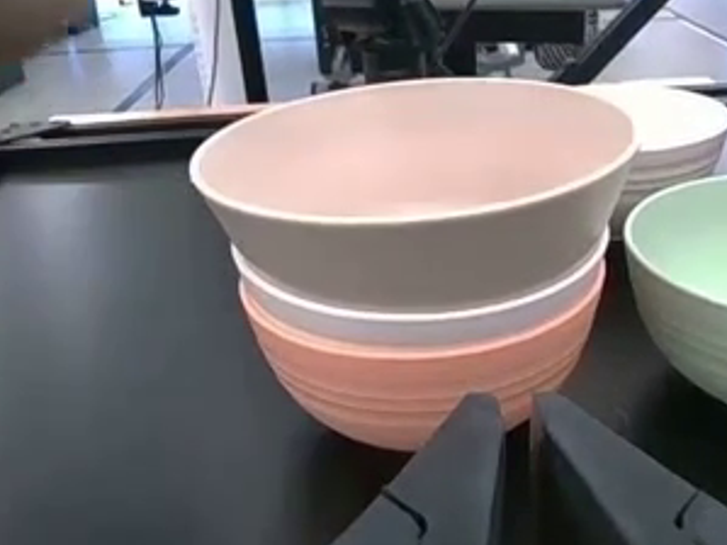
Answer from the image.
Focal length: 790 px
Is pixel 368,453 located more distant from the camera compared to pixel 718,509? yes
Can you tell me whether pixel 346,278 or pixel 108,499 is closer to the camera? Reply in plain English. Depth-wise, of pixel 346,278 and pixel 108,499, the nearer is pixel 346,278.
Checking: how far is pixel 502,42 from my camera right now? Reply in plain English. Pixel 502,42 has a depth from the camera of 43.3 inches.
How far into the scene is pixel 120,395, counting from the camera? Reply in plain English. The distance from the camera to pixel 120,395 is 16.0 inches.
